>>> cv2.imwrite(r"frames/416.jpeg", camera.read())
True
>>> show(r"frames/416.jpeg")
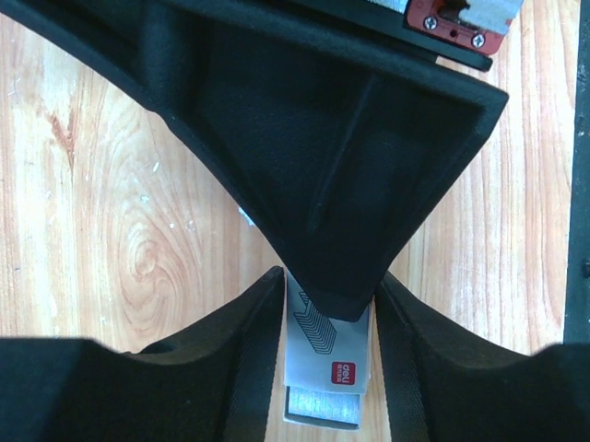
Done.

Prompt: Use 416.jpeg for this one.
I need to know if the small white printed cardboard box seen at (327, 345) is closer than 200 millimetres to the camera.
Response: yep

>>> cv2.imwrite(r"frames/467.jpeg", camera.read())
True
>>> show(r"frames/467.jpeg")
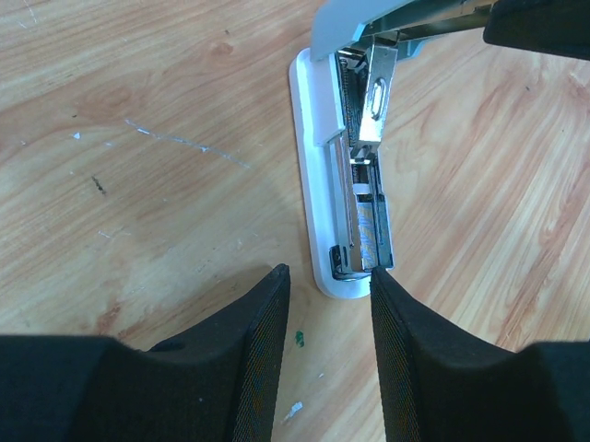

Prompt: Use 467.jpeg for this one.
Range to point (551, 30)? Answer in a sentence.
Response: Relative to the camera, point (551, 30) sits at a depth of 84 millimetres.

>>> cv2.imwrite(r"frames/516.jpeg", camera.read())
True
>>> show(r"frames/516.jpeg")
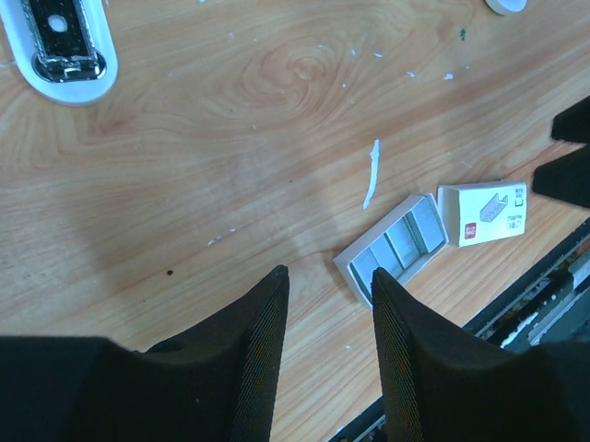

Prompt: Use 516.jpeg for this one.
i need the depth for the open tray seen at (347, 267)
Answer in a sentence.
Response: From where the picture was taken, the open tray seen at (347, 267) is about 178 millimetres away.

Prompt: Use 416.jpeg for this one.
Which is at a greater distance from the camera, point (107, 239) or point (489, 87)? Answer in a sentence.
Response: Between point (489, 87) and point (107, 239), the one that lies farther from the camera is point (107, 239).

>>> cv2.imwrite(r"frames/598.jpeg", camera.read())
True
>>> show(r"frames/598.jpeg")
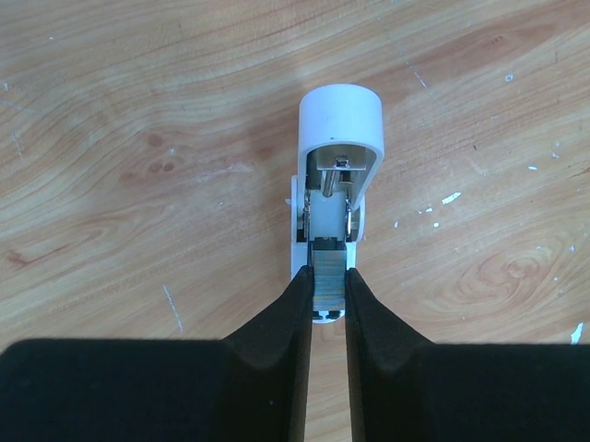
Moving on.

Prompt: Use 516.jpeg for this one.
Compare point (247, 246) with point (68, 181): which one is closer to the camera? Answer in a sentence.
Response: In the comparison between point (247, 246) and point (68, 181), the closer to the camera is point (68, 181).

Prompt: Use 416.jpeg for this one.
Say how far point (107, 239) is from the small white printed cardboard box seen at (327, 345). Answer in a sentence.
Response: The Euclidean distance from point (107, 239) to the small white printed cardboard box seen at (327, 345) measures 105 millimetres.

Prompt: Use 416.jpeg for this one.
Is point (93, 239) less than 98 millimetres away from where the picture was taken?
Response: nope

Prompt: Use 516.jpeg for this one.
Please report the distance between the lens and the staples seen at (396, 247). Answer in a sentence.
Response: The z-distance from the camera to the staples seen at (396, 247) is 192 millimetres.

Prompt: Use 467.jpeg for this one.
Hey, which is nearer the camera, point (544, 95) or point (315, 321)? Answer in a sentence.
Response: Of point (544, 95) and point (315, 321), the lower depth value goes to point (315, 321).

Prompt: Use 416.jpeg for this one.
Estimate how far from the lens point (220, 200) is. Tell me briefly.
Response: Point (220, 200) lies at roughly 164 millimetres from the camera.

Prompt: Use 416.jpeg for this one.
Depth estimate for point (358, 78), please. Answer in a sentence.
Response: Seen from the camera, point (358, 78) lies at a depth of 79 millimetres.

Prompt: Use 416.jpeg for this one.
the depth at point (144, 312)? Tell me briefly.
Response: The depth of point (144, 312) is 174 millimetres.

